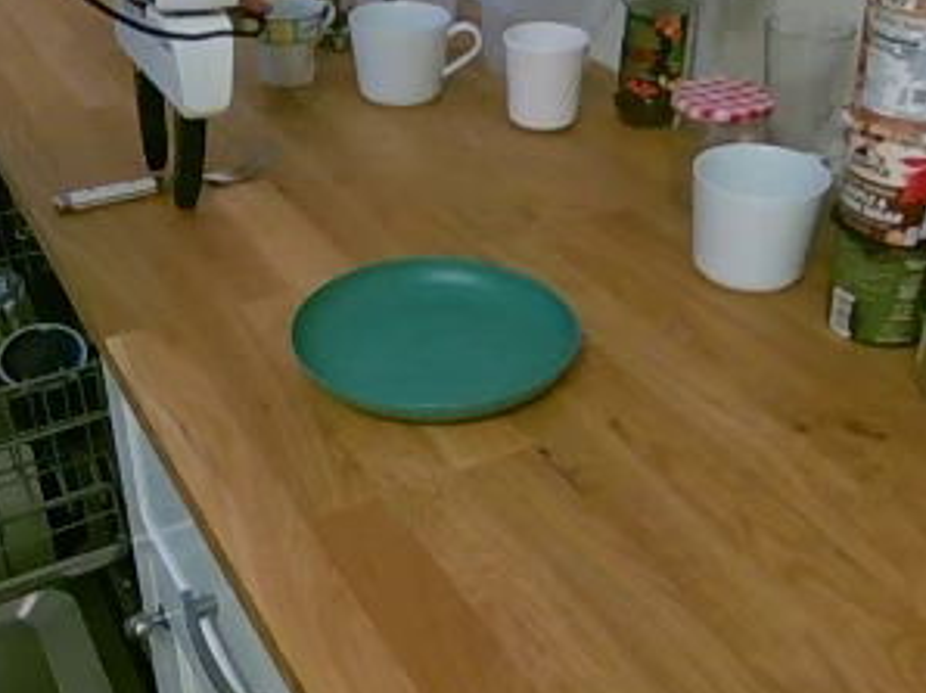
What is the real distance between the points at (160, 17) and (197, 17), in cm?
2.8
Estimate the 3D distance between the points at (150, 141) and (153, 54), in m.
0.112
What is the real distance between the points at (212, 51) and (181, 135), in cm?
8.8
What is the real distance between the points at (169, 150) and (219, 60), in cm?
18.6
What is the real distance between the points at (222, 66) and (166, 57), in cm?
5.5
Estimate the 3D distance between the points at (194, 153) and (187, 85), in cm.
8.6
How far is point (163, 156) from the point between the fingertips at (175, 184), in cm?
4.1
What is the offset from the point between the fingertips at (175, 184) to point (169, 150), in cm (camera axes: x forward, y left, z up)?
2.5, 1.1, 3.4
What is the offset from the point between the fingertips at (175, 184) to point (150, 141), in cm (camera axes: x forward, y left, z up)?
1.3, 2.5, 4.0
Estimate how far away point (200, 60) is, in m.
0.900
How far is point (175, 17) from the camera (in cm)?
89.2
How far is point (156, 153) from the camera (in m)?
1.069
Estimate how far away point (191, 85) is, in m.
0.905
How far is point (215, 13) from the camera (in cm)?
90.6
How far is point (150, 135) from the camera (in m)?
1.057
